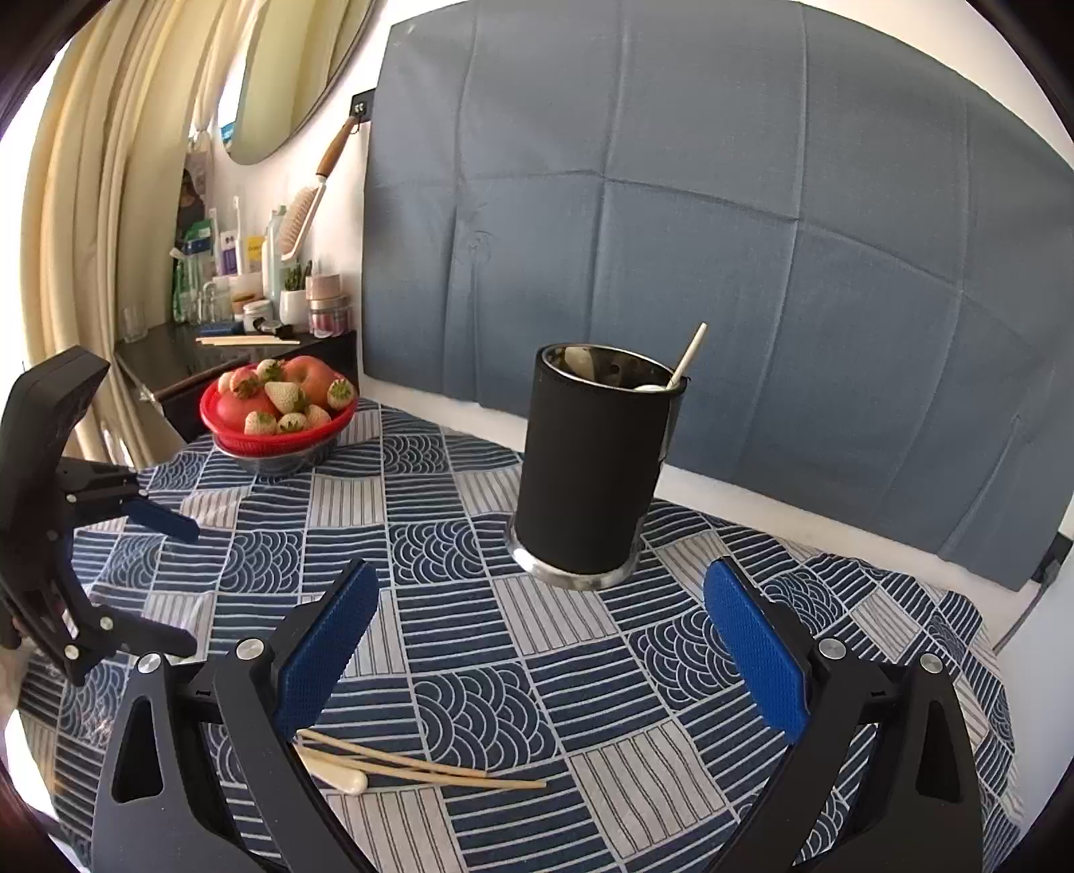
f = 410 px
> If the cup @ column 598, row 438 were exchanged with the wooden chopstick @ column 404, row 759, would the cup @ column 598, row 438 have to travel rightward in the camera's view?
No.
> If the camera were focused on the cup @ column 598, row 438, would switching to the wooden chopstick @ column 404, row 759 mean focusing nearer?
Yes.
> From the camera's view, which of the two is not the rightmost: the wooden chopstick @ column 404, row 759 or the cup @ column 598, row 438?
The wooden chopstick.
